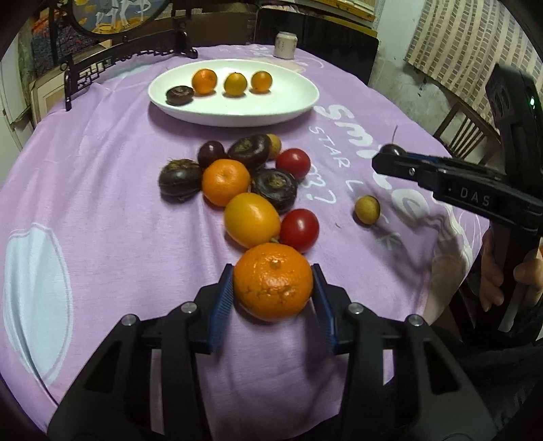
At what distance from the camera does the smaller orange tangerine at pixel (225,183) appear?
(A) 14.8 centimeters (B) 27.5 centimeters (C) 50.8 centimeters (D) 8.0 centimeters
(A)
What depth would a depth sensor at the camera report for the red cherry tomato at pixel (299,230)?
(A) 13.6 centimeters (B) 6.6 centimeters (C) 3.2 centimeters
(A)
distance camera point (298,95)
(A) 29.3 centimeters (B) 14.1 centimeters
(A)
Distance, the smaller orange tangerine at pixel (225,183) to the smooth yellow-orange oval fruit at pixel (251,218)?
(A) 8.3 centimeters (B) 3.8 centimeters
(B)
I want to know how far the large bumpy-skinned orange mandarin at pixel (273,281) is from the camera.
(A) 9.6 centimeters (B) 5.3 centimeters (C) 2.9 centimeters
(A)
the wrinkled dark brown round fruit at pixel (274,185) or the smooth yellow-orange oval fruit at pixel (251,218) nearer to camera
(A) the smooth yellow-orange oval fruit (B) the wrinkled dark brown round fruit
(A)
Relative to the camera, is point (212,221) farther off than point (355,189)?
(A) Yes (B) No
(B)
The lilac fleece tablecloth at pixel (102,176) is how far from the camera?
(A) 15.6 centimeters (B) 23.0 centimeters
(A)
